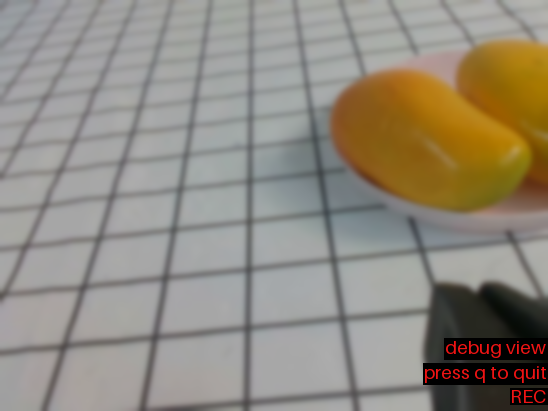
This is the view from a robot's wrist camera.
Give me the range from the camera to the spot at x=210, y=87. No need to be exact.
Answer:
0.47 m.
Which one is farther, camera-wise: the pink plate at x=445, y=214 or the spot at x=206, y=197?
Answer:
The spot at x=206, y=197.
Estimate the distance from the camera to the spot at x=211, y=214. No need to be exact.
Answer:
0.34 m.
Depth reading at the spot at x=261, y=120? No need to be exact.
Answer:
0.42 m.
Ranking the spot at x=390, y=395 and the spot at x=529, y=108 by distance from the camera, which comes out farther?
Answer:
The spot at x=529, y=108.
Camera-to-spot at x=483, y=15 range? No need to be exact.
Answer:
0.49 m.
